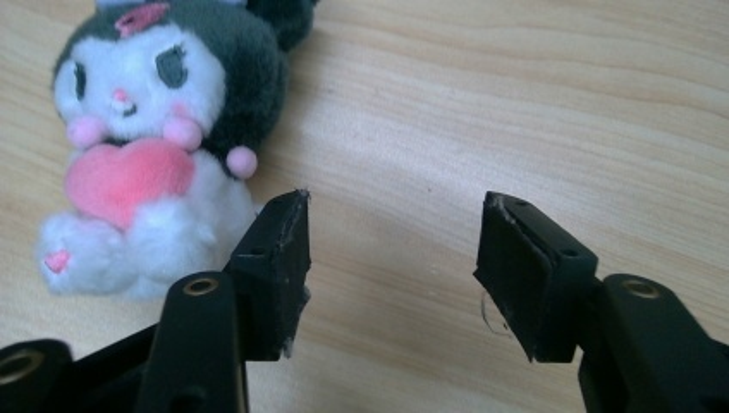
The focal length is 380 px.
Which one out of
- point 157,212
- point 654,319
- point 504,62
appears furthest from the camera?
point 504,62

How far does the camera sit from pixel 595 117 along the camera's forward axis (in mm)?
164

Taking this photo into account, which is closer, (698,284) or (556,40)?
(698,284)

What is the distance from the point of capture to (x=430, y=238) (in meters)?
0.15

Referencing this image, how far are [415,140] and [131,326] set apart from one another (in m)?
0.13

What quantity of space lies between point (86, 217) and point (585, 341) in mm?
120

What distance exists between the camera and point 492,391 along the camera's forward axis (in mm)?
137

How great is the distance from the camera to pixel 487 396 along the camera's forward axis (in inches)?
5.35

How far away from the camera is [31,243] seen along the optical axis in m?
0.14

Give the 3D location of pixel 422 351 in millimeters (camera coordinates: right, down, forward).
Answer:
(22, 54, 138)

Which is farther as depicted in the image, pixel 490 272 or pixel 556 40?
pixel 556 40

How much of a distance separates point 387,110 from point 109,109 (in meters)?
0.10

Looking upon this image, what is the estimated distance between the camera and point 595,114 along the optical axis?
0.541 feet

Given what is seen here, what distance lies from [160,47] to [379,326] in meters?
0.12

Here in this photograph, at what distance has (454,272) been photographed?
14.6cm

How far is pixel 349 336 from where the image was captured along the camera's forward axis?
0.14 m

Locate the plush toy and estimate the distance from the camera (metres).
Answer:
[155,147], 0.100 metres

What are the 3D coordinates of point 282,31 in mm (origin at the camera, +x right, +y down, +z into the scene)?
(-30, -64, 136)
